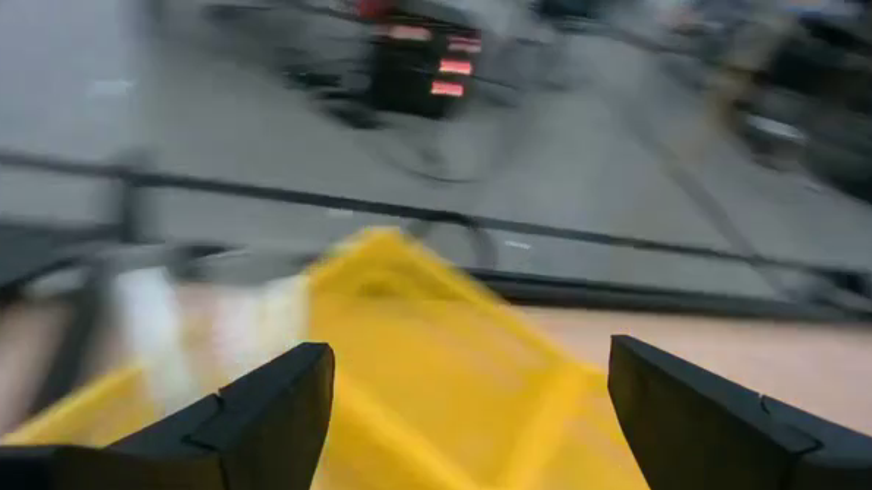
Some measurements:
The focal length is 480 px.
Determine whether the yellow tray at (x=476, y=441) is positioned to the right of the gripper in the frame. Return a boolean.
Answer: True
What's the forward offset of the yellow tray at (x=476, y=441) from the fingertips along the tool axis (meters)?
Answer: Still 0.138 m.
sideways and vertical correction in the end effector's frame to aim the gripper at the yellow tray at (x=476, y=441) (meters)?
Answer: It's 0.020 m to the right and 0.142 m down.
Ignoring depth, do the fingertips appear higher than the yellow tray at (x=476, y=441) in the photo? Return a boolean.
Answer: True.
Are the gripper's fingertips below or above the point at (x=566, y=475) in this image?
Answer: The gripper's fingertips appear above the point at (x=566, y=475) in the image.
